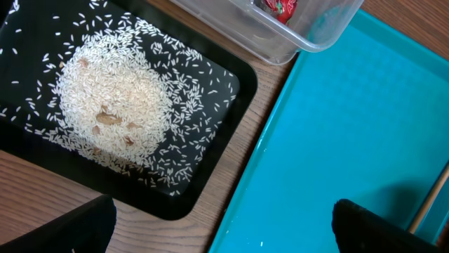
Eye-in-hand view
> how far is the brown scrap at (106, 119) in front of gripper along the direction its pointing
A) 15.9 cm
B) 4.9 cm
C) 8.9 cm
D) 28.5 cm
A
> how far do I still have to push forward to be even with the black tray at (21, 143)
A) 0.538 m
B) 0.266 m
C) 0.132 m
C
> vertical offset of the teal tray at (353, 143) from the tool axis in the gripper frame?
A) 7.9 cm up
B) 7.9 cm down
B
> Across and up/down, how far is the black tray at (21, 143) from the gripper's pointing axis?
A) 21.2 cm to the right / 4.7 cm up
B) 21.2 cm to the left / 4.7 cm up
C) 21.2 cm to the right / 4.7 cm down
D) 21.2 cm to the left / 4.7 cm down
D
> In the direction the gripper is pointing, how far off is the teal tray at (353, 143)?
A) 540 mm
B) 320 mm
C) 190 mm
C
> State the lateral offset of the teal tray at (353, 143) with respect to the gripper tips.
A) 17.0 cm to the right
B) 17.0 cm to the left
A
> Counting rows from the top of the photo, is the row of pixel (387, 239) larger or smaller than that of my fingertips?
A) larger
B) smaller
A
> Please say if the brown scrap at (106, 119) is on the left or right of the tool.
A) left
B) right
A
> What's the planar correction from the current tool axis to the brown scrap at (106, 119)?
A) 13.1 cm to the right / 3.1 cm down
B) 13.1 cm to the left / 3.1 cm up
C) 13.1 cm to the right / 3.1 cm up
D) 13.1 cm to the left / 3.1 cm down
D
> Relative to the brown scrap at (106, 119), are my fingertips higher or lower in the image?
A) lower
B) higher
A
